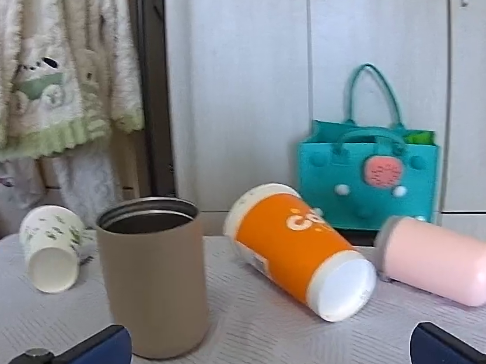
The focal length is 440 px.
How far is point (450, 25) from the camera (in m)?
0.933
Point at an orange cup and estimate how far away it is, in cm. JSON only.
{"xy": [275, 232], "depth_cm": 37.7}
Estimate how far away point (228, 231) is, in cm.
42.3
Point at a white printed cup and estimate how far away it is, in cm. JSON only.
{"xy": [52, 230], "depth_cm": 39.7}
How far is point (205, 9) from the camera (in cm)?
96.3
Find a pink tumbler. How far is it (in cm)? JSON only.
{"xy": [440, 261], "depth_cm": 36.3}
